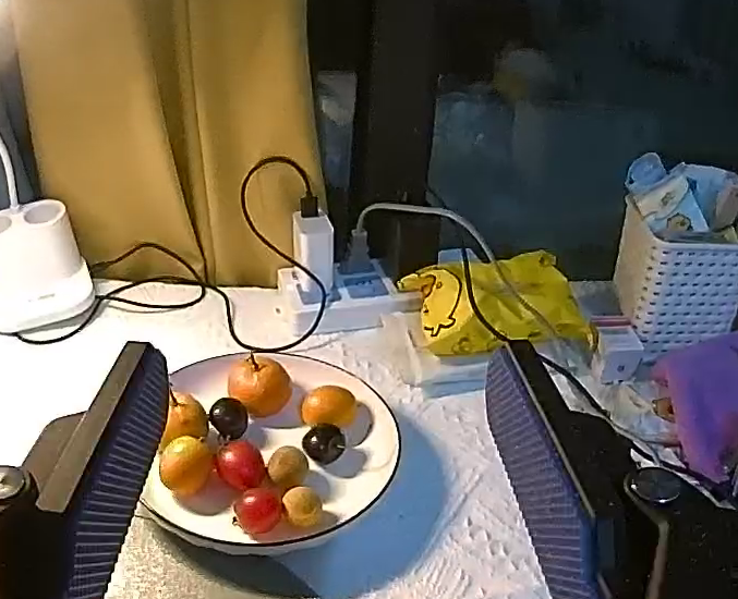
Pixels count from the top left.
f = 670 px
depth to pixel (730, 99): 683 millimetres
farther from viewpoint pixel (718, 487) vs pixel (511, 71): pixel (511, 71)
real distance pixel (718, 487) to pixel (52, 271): 558 millimetres
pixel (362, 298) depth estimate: 575 millimetres
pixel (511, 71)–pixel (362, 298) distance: 263 millimetres
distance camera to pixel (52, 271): 558 millimetres
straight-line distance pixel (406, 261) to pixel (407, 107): 145 millimetres
